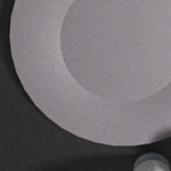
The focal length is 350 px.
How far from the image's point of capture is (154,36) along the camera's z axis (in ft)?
1.183

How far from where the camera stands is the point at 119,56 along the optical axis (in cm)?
37.4

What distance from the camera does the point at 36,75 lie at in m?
0.385

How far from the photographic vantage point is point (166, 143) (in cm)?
41.1

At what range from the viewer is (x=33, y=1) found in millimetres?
354

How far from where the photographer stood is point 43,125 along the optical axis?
1.382ft

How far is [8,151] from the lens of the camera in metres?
0.440
